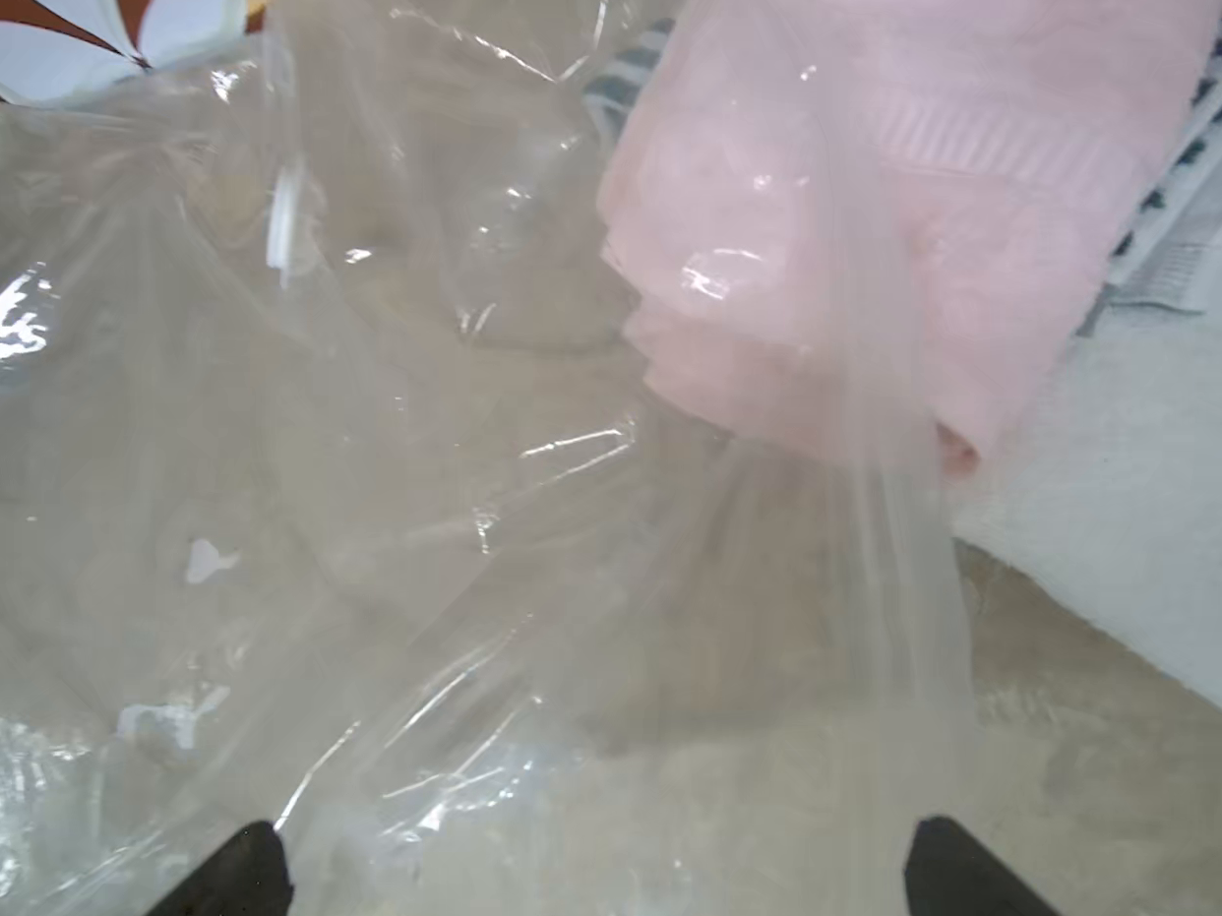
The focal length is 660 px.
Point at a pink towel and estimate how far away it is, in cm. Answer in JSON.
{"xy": [1019, 17], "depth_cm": 20.0}
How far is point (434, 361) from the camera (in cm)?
31.4
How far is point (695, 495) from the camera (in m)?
0.263
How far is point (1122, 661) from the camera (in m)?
0.211
